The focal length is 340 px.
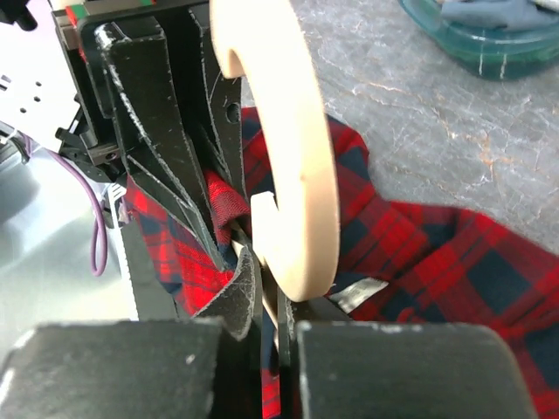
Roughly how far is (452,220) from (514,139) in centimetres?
11.8

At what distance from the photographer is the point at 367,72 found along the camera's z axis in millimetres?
448

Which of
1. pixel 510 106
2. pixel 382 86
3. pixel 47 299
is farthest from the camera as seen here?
pixel 47 299

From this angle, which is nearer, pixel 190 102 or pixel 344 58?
pixel 190 102

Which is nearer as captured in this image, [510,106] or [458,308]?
[458,308]

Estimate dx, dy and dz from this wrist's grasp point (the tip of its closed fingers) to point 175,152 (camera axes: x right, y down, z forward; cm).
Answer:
(-4.4, -4.7, 0.3)

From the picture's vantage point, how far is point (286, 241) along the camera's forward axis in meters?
0.077

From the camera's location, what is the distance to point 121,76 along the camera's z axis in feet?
0.404

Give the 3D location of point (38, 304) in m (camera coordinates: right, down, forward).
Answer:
(-0.355, 0.140, 0.502)

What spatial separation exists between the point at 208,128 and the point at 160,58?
4.5cm

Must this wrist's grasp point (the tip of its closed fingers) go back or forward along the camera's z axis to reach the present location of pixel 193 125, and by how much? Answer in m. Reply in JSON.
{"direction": "forward", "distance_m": 0.033}

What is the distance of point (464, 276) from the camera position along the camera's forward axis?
0.289 meters

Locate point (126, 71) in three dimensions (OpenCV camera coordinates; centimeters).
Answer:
(-5.5, -5.1, 12.3)

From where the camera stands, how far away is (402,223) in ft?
0.990

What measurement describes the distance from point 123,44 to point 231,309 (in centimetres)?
9.7

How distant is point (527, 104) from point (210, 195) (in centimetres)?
36.4

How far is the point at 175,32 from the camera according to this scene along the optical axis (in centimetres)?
13.7

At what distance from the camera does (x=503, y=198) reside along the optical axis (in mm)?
326

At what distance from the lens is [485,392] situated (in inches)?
1.19

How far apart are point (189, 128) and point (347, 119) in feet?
0.944

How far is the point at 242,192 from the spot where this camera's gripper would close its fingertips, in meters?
0.042

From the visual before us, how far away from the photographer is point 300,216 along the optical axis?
0.066 m

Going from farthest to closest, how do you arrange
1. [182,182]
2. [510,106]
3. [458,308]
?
[510,106], [458,308], [182,182]

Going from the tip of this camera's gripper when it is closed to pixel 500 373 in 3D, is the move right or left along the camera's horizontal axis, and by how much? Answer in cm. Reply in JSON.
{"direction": "right", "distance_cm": 2.3}

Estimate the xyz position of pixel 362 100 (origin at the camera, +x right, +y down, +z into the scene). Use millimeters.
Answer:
(107, -139, 433)

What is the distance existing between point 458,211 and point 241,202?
0.247m

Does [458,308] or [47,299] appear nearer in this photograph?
[458,308]
